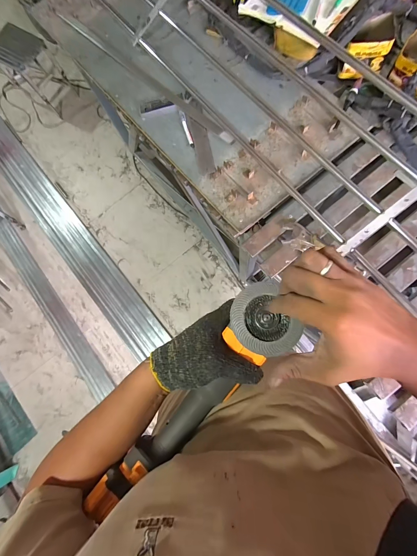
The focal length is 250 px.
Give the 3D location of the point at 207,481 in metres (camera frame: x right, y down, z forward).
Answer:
(-0.001, 0.185, 0.231)

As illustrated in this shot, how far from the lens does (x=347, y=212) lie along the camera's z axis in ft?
2.209

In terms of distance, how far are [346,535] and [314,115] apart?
0.865 meters

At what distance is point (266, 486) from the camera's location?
228 millimetres

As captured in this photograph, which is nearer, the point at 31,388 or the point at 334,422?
the point at 334,422

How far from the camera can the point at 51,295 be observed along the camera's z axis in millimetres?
1638

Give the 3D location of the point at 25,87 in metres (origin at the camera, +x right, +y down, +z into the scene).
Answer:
(-1.273, -1.327, 1.765)

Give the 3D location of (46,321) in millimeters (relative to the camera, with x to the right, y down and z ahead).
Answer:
(-1039, 278, 1622)

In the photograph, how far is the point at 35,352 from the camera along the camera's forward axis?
5.253 feet

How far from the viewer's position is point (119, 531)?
0.663ft

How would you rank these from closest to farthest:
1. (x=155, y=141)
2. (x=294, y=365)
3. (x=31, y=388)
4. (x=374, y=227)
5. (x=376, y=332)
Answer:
(x=376, y=332) < (x=294, y=365) < (x=374, y=227) < (x=155, y=141) < (x=31, y=388)

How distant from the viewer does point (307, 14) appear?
0.682 meters

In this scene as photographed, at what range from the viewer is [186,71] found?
80.8 centimetres

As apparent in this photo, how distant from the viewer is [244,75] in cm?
76.5

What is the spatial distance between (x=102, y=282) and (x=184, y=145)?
3.747ft

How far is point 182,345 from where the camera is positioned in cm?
32.1

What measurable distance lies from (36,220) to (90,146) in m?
0.642

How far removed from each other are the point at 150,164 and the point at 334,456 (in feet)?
5.414

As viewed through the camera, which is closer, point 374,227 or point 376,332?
point 376,332

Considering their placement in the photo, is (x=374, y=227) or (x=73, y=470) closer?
(x=73, y=470)

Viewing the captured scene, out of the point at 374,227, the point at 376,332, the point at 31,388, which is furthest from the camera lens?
the point at 31,388

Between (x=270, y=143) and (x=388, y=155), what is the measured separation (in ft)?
0.962

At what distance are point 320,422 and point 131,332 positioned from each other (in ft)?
4.487
